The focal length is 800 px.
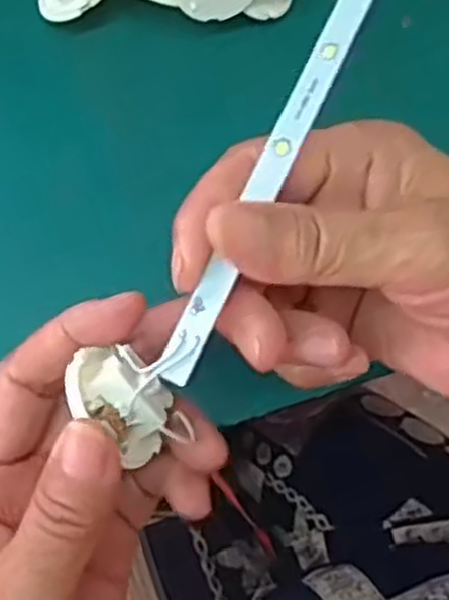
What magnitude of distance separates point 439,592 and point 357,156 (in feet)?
0.635

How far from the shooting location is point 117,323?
0.246 meters

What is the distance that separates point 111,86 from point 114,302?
129 mm

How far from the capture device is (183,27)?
1.127ft

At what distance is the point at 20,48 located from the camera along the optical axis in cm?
33.4

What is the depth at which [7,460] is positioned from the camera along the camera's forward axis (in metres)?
0.240

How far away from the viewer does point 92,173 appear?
1.081 ft

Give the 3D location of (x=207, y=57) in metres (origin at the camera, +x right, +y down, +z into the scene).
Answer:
(-0.007, -0.106, 0.342)

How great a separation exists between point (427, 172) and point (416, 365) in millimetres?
61

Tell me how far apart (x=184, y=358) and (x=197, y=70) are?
0.165 m

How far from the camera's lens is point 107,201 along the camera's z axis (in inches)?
12.92

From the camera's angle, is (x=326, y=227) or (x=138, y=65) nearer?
(x=326, y=227)

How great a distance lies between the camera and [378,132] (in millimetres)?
239

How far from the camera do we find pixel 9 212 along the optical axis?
0.323 m

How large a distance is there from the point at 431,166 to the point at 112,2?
175 millimetres

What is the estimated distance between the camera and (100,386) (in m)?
0.240

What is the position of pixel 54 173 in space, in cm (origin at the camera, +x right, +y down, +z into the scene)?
(-7.1, -5.3, 32.8)

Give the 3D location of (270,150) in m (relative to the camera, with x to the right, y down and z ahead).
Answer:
(0.013, -0.044, 0.231)

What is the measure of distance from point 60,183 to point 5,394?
11.4 centimetres
